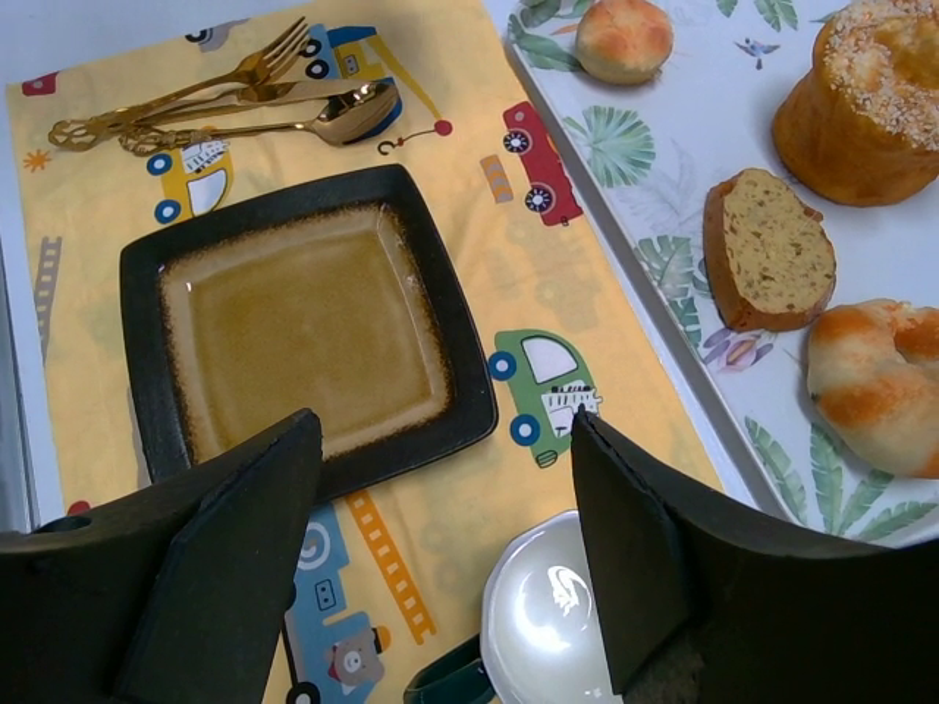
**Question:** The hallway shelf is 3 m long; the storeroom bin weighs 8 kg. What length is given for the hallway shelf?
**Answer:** 3 m

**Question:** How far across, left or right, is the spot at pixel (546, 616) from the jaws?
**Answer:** 4.7 cm right

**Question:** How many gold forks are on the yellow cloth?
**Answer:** There is one gold fork on the cloth.

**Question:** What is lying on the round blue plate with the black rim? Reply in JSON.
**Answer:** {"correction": "The plate with the black rim is square and brown in the middle, not round and blue.", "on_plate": "nothing"}

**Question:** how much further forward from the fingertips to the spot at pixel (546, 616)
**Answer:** 0.5 cm

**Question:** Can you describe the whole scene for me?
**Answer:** An empty square plate with a dark rim sits on a yellow cloth printed with cartoon vehicles, with gold cutlery above it and a white, round dish partly in view below. To the right, several baked goods rest on a white tray decorated with leaves and flowers. Two dark gripper fingers reach in from the bottom of the picture.

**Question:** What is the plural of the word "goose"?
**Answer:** Geese

